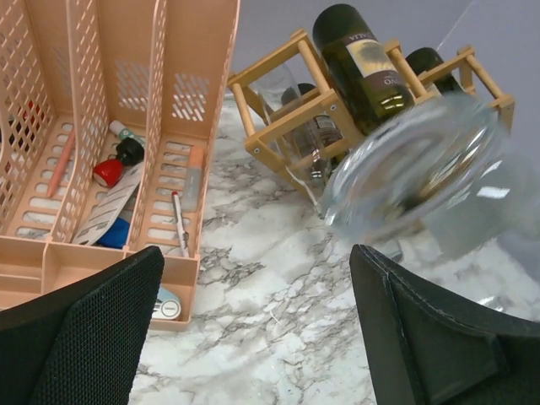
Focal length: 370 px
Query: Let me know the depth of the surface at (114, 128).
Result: Around 0.578 meters.
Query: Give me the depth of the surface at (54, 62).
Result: Around 0.494 meters.
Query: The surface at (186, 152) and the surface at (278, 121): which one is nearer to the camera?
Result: The surface at (278, 121).
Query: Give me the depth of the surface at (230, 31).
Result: Around 0.454 meters.
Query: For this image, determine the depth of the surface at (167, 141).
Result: Around 0.612 meters.
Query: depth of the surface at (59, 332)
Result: Around 0.076 meters.
